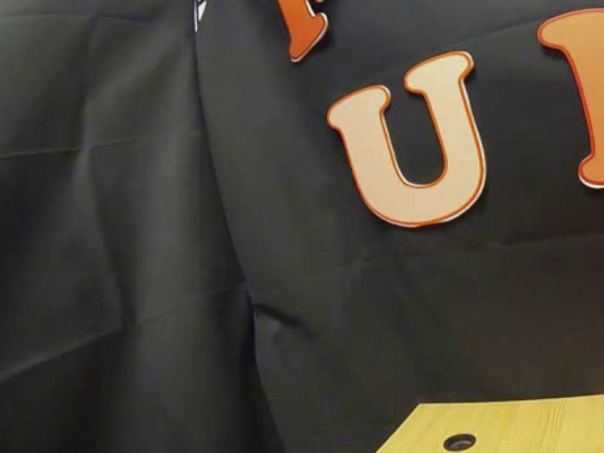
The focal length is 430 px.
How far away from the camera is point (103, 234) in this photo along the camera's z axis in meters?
0.761

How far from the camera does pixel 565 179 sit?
1.785 ft

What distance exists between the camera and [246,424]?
828mm

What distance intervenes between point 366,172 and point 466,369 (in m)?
0.450

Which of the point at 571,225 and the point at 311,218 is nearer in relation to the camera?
the point at 571,225

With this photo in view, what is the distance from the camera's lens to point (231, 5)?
900 millimetres

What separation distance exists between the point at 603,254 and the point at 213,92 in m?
0.894

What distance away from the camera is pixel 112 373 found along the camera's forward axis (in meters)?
0.694

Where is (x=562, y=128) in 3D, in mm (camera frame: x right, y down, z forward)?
(374, -187, 534)

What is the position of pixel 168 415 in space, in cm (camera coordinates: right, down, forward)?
(-29.5, 39.1, 73.2)

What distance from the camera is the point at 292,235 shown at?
85.1 cm

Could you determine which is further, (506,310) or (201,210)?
(201,210)

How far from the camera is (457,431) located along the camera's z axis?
0.599m

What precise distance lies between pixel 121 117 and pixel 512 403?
40.58 inches

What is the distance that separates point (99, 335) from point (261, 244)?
400 mm

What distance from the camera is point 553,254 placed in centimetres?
57.3

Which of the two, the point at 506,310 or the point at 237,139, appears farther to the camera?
the point at 237,139

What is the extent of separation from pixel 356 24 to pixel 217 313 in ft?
2.296

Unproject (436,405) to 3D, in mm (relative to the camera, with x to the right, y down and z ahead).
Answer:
(249, 401, 728)

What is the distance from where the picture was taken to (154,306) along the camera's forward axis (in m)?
0.790

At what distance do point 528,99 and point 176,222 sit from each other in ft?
2.329
